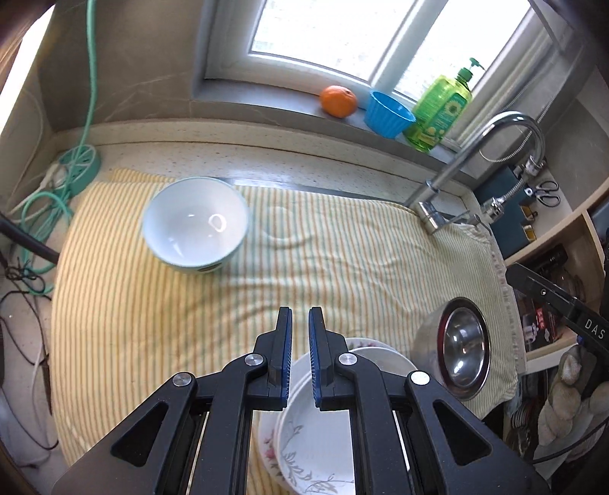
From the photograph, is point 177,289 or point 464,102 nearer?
point 177,289

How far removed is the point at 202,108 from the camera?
1.093ft

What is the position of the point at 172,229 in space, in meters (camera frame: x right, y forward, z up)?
(-0.136, 0.221, 0.023)

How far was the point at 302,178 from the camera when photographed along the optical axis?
0.414 metres

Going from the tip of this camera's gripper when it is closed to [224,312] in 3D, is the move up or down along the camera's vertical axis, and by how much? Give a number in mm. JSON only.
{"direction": "down", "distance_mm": 29}

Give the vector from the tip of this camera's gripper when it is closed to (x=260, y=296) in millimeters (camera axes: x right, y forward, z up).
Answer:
(-44, 122, -15)

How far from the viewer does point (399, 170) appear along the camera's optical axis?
0.513 metres

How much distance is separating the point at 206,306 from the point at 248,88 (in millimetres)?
410

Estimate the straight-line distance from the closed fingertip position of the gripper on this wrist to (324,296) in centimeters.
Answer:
14.9

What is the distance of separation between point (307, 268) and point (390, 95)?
48.8 cm

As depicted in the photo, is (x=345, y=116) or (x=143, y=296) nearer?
(x=143, y=296)

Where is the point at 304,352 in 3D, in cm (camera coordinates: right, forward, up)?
(0.4, 24.1, -11.1)

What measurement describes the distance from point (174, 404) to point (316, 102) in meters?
0.516

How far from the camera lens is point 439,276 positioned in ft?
1.208

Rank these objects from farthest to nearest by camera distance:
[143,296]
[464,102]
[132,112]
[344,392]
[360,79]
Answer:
[360,79] → [464,102] → [132,112] → [143,296] → [344,392]

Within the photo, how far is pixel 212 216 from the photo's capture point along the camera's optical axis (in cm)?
24.6

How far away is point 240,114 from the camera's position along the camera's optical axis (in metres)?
0.361

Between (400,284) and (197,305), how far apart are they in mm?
279

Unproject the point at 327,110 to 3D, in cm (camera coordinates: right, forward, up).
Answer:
(5.3, 39.4, 27.5)

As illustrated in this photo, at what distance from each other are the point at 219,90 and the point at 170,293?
0.372 meters

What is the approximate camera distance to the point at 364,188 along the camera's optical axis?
0.460m

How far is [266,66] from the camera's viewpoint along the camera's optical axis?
1.204 ft

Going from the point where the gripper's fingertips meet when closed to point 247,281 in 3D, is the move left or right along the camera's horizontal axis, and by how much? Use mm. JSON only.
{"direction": "left", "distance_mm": 59}

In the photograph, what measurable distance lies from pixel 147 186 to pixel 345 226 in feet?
0.989

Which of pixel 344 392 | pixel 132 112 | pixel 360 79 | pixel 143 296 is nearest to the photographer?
pixel 344 392

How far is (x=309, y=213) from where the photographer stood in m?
0.334

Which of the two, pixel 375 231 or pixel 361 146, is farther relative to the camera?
pixel 361 146
